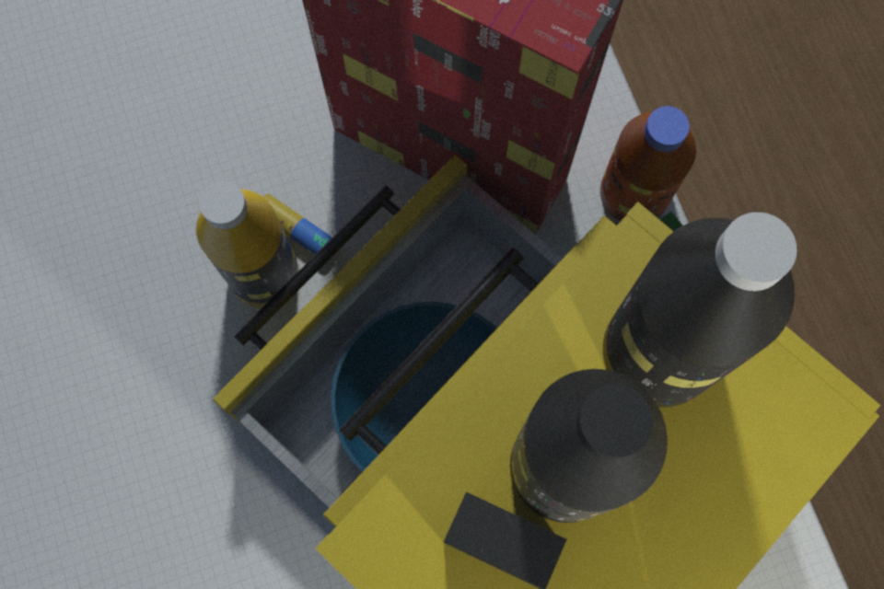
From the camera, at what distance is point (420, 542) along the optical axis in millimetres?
604

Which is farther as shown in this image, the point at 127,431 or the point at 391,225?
the point at 127,431

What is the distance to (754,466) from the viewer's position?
615 millimetres

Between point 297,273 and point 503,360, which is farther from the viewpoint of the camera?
point 297,273

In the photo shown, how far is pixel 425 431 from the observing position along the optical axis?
0.620 metres

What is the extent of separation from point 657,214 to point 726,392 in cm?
28.0

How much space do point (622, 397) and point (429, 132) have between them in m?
0.408

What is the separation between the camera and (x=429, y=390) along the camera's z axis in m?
0.836

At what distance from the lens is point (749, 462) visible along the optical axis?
61.5 cm

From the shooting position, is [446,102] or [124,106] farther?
[124,106]

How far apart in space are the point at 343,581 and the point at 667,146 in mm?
409

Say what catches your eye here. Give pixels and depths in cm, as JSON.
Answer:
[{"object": "block", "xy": [505, 541], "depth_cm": 56.9}, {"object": "battery", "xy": [298, 226], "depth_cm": 86.8}]

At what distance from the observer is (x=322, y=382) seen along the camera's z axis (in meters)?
0.842

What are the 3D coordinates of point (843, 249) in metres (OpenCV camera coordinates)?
(0.584, -0.065, 1.542)

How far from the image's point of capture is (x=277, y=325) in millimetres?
868

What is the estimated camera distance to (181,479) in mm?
836

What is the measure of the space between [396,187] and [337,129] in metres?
0.072

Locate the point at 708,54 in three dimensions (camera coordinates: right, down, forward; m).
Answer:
(0.409, -0.368, 1.622)
